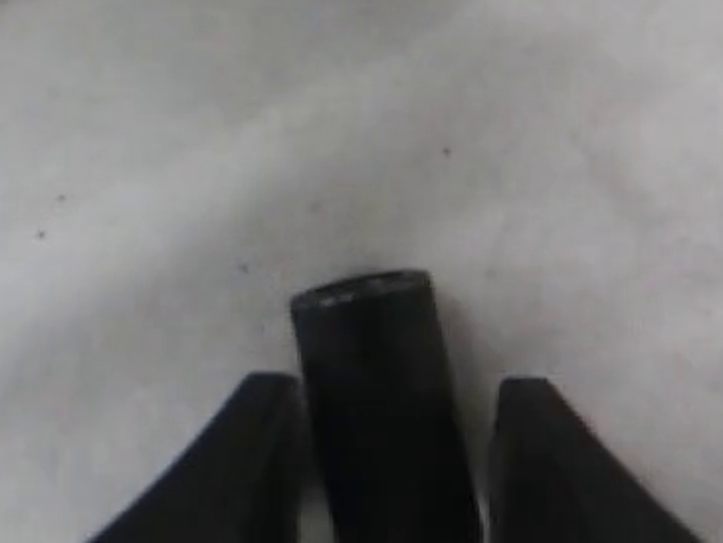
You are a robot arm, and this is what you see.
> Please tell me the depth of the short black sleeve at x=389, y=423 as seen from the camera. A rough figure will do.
11 cm.
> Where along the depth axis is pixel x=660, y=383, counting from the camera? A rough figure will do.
Depth: 13 cm.
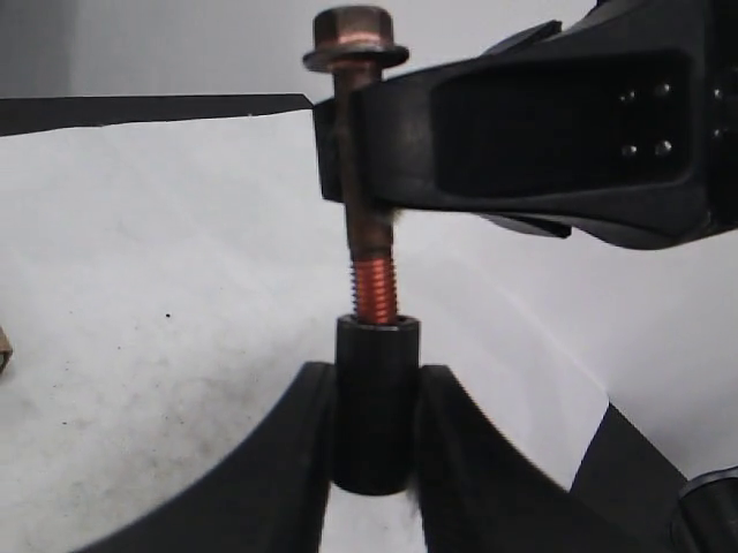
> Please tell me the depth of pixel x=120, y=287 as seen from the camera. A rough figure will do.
46 cm.
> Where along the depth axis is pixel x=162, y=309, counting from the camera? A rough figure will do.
Depth: 46 cm.
